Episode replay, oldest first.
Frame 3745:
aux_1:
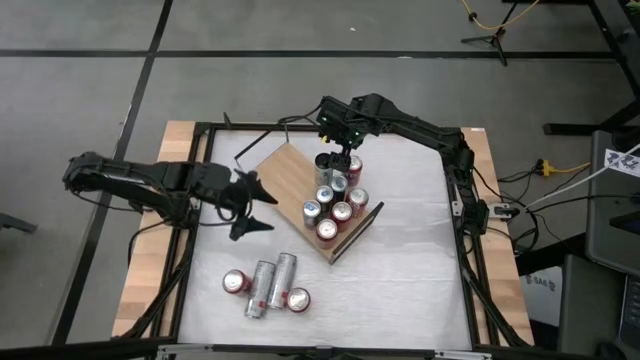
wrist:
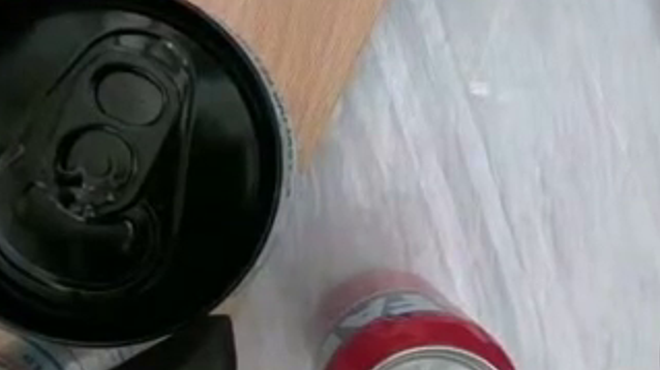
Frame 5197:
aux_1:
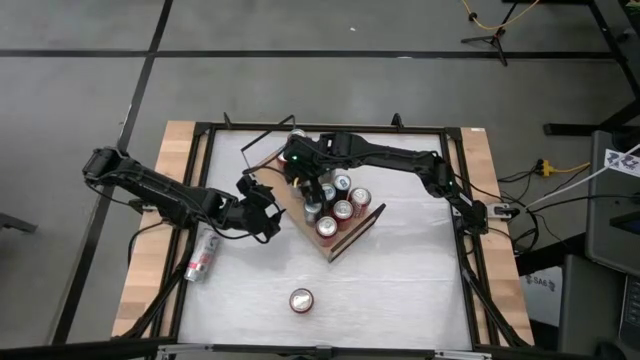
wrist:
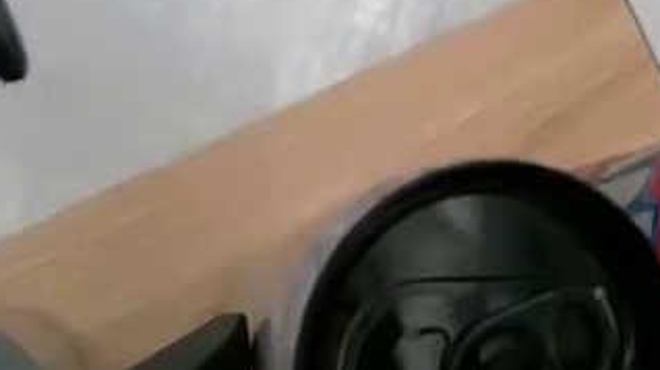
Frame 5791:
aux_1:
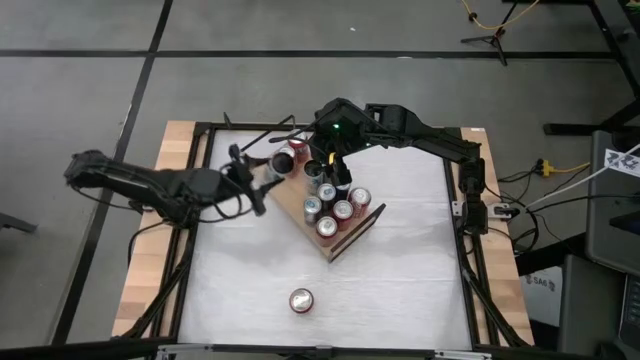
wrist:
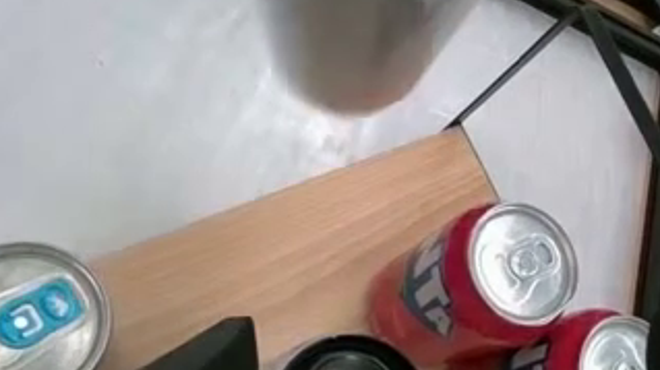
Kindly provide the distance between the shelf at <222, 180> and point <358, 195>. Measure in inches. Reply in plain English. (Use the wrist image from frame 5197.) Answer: They're about 1.9 inches apart.
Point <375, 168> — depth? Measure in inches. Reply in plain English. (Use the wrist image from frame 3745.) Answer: Maybe 12.0 inches.
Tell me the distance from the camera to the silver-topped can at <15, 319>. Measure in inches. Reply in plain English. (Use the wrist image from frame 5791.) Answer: 8.3 inches or so.
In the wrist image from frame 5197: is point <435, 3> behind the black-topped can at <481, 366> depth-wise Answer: yes
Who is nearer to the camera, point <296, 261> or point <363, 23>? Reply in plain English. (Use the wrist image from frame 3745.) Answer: Point <363, 23> is closer to the camera.
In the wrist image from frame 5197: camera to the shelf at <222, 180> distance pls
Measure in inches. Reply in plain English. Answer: Looks like 9.1 inches.
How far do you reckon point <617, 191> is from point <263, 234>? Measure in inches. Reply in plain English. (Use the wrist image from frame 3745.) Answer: It comes to 9.9 inches.
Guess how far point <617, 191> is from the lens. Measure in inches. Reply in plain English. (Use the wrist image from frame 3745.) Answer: About 12.2 inches.
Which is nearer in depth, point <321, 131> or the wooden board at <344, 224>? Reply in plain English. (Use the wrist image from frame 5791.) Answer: The wooden board at <344, 224> is nearer the lens.
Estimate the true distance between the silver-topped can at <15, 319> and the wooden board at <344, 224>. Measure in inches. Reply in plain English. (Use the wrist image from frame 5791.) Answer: That's roughly 8.3 inches.
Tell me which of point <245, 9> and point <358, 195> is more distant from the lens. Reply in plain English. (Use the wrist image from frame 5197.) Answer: I think point <245, 9>.
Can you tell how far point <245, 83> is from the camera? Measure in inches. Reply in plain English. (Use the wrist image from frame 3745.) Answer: 4.2 inches, roughly.
